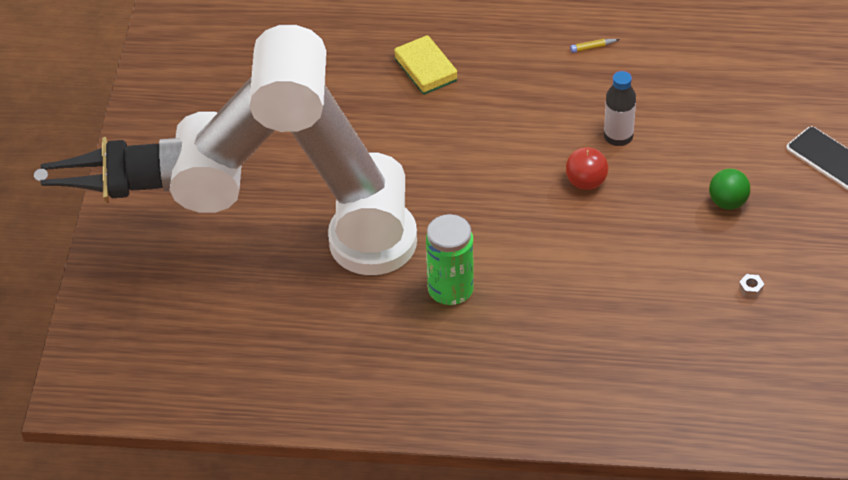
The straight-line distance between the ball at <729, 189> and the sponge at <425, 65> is 59 centimeters.
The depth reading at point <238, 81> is 359 centimeters.
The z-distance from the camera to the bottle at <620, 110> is 340 centimeters.
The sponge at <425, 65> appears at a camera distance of 357 centimeters.
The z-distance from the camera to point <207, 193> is 320 centimeters.
